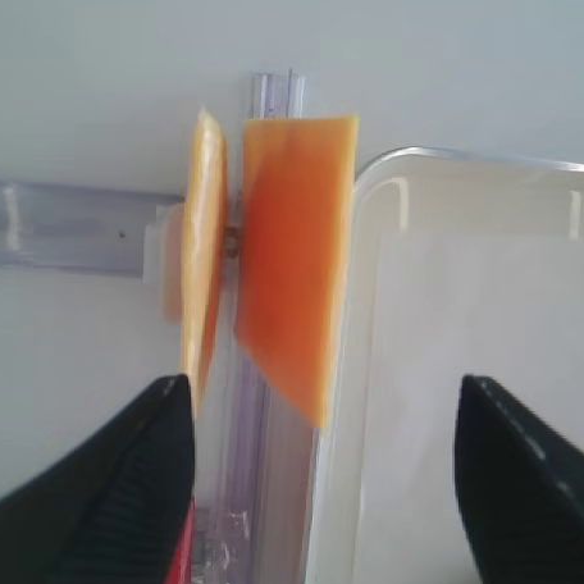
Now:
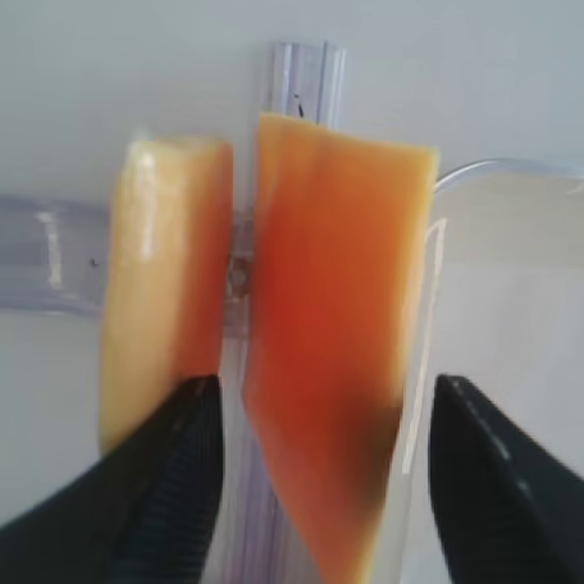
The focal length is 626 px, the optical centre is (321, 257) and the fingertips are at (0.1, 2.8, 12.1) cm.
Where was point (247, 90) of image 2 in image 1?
[235, 106]
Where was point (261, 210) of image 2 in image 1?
[247, 189]
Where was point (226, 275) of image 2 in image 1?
[223, 240]
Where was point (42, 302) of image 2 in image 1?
[92, 266]
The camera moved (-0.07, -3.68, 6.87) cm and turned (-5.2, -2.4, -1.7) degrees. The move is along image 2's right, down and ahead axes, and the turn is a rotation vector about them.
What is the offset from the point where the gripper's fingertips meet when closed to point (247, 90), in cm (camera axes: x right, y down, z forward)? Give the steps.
In image 1: (235, 106)
Lens distortion: small
Without the rotation = (235, 106) rotated by (5.2, 2.4, 1.7) degrees = (265, 43)
Shift in y = 43 - 90 = -47 px
Pixels from centre = 43 - 257 = -214 px
Depth = (focal length × move down - pixels from centre × move ahead) / shift = (626 × (-3.68) - (-214) × 6.87) / (-47) = (-2303.68 - (-1470.18)) / (-47) = -833.5 / (-47) = 17.7 cm
Right of the camera = (x - centre x) × depth / focal length = (247 - 321) × 17.7 / 626 = -2.1 cm
Down from the camera = (y - centre y) × depth / focal length = (90 - 257) × 17.7 / 626 = -4.7 cm
Offset = (right, down, depth) - fingertips = (-2.1, -4.7, 17.7) - (0.1, 2.8, 12.1) = (-2.2, -7.5, 5.6) cm
Would closing now pinch that exact spot? no
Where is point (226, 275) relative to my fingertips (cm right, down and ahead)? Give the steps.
In image 1: (223, 240)
Lens distortion: small
Without the rotation = (223, 240) rotated by (5.2, 2.4, 1.7) degrees = (251, 181)
Shift in y = 181 - 275 = -94 px
Pixels from centre = 181 - 257 = -76 px
Depth = (focal length × move down - pixels from centre × move ahead) / shift = (626 × (-3.68) - (-76) × 6.87) / (-94) = (-2303.68 - (-522.12)) / (-94) = -1781.56 / (-94) = 19.0 cm
Right of the camera = (x - centre x) × depth / focal length = (226 - 321) × 19.0 / 626 = -2.9 cm
Down from the camera = (y - centre y) × depth / focal length = (275 - 257) × 19.0 / 626 = 0.5 cm
Offset = (right, down, depth) - fingertips = (-2.9, 0.5, 19.0) - (0.1, 2.8, 12.1) = (-3.0, -2.3, 6.9) cm
Would closing now pinch that exact spot? no
